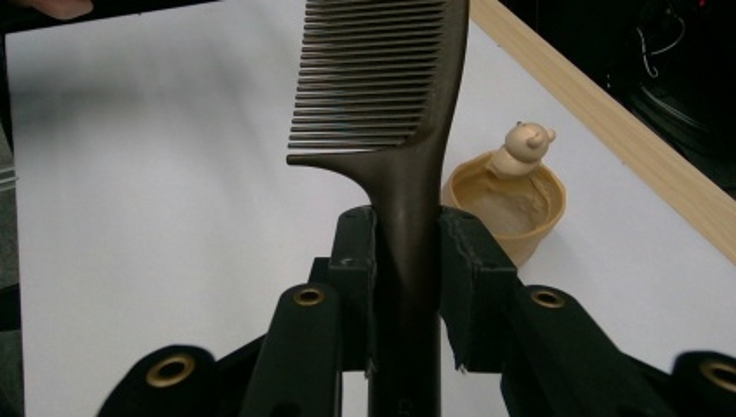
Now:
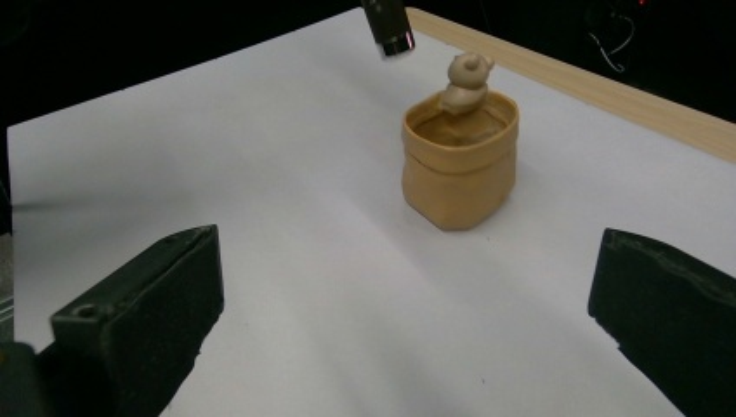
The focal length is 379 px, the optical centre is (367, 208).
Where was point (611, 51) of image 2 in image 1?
[652, 52]
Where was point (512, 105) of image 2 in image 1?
[560, 190]
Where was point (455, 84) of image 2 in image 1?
[510, 152]
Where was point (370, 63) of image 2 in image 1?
hidden
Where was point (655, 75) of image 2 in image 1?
[684, 86]
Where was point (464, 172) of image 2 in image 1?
hidden
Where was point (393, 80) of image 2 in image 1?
hidden
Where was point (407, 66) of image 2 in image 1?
hidden
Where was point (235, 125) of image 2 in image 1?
[260, 96]
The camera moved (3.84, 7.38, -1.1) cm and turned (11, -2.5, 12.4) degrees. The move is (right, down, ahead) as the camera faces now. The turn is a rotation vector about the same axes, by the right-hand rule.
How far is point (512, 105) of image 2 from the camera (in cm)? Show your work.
Same point in image 1: (560, 190)
Lens distortion: small
Corrected for the turn = (560, 190) rotated by (-11, 2.5, -12.4) degrees = (580, 219)
Shift in y = 219 - 105 = 114 px
Pixels from centre = 219 - 208 = 11 px
Depth = (focal length * move down - pixels from centre * move ahead) / shift = (379 * 7.38 - 11 * (-1.1)) / 114 = (2797.02 - (-12.1)) / 114 = 2809.12 / 114 = 24.6 cm
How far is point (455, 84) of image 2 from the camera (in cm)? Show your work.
Same point in image 1: (510, 152)
Lens distortion: small
Corrected for the turn = (510, 152) rotated by (-11, 2.5, -12.4) degrees = (519, 193)
Shift in y = 193 - 84 = 109 px
Pixels from centre = 193 - 208 = -15 px
Depth = (focal length * move down - pixels from centre * move ahead) / shift = (379 * 7.38 - (-15) * (-1.1)) / 109 = (2797.02 - 16.5) / 109 = 2780.52 / 109 = 25.5 cm
